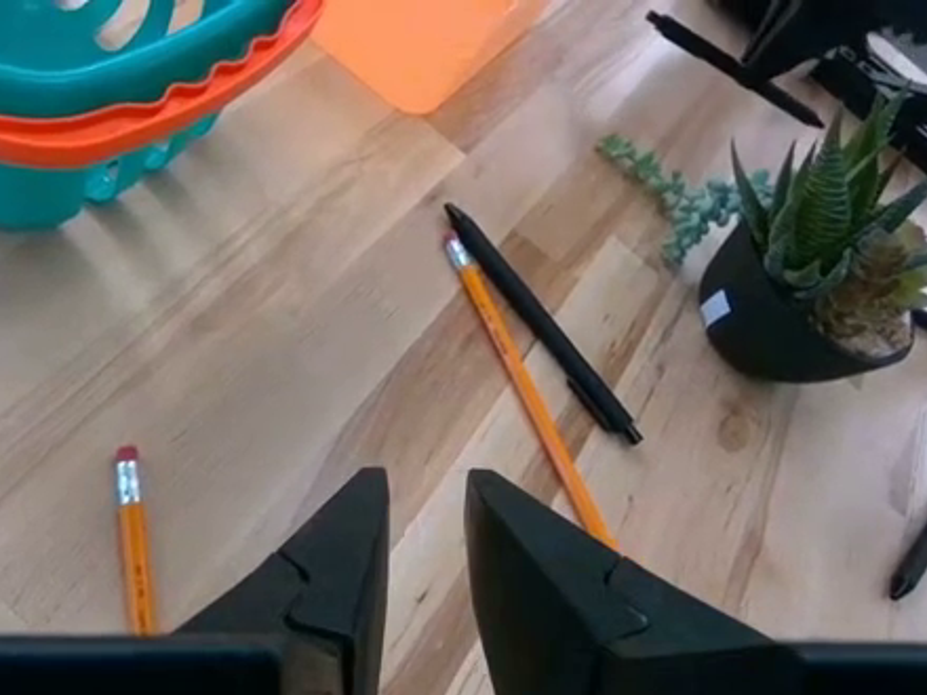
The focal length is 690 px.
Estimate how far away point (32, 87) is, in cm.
17.6
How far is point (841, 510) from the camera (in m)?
0.360
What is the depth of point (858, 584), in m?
0.340
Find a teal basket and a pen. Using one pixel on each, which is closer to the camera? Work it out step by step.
Teal basket: at (13, 196), depth ≈ 22.8 cm
Pen: at (597, 399), depth ≈ 32.2 cm
Comparison: 22.8 < 32.2
Answer: teal basket
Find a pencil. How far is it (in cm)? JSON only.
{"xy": [584, 504], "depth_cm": 29.6}
